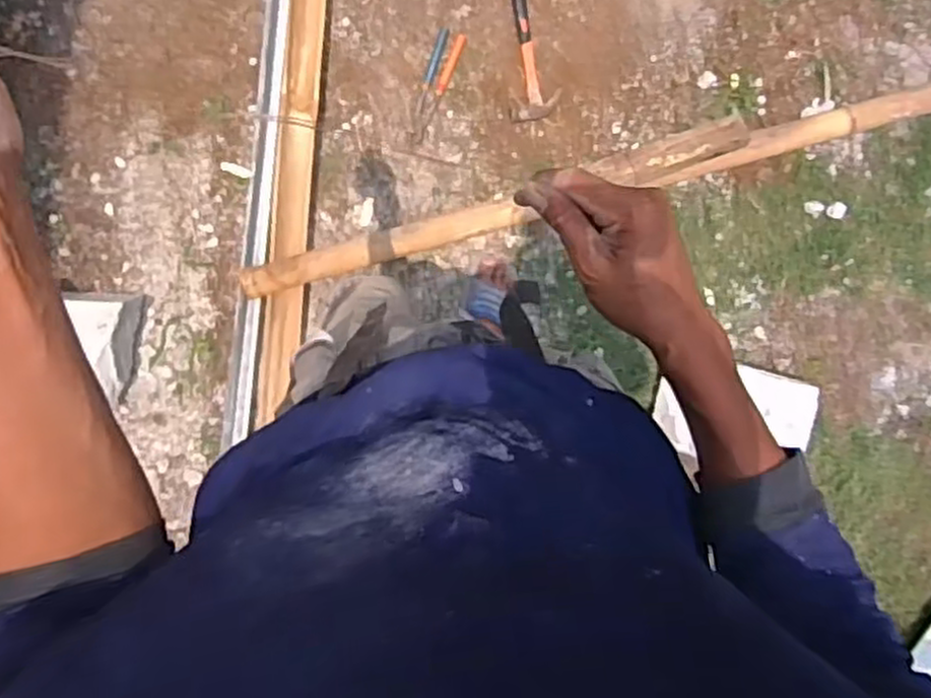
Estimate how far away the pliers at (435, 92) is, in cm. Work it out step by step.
Edge pixels: (454, 32), (418, 142)
Actual span parallel to the image plane ≈ 21.9 cm
Span in pixels = √((454 − 418)² + (142 − 32)²) = 116 px
Focal length ≈ 780 px
Distance from the camera = focal length × actual span / span in pixels = 780 × 21.9 / 116 = 147.3 cm
